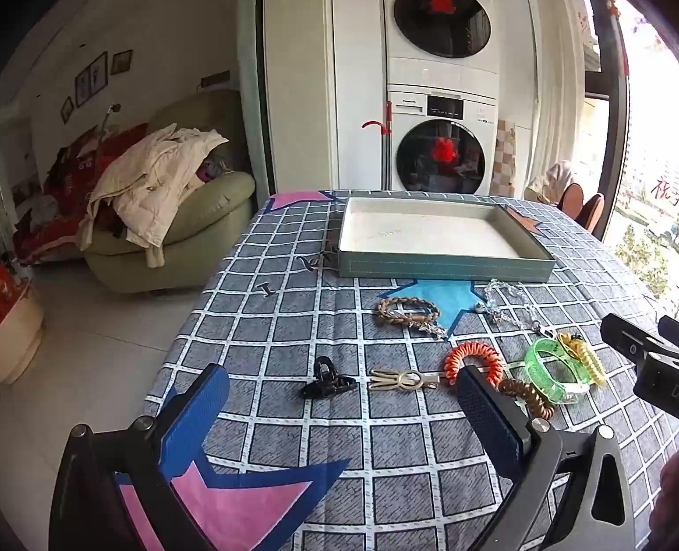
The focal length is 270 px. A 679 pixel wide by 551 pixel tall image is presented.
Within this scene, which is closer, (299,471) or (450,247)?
(299,471)

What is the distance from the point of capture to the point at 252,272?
1.123 feet

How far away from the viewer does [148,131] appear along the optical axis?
4.084ft

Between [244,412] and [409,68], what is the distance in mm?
1466

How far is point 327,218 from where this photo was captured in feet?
1.546

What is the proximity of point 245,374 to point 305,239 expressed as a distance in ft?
0.793

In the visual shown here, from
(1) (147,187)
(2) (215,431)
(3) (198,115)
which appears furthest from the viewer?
(3) (198,115)

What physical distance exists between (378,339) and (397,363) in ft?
0.102

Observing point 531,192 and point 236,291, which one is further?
point 531,192

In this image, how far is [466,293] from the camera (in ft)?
0.930

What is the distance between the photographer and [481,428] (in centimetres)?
7.5

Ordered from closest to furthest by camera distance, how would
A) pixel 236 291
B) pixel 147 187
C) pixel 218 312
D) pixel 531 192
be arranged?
1. pixel 218 312
2. pixel 236 291
3. pixel 147 187
4. pixel 531 192

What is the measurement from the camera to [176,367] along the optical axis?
210mm

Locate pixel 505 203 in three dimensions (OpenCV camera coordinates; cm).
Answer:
(39.8, -17.9, 54.7)

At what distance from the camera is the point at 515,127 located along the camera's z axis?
1.174m

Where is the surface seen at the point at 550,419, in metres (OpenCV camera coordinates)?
(0.171, 0.113, 0.144)

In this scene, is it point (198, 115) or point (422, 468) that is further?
point (198, 115)

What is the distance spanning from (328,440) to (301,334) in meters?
0.108

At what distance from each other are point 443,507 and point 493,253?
0.339 meters

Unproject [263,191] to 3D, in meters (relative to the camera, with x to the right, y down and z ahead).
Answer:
(-0.362, -0.400, 1.211)

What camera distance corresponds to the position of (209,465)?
141mm

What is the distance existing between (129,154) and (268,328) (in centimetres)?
114.6

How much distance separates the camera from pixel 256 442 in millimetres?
161
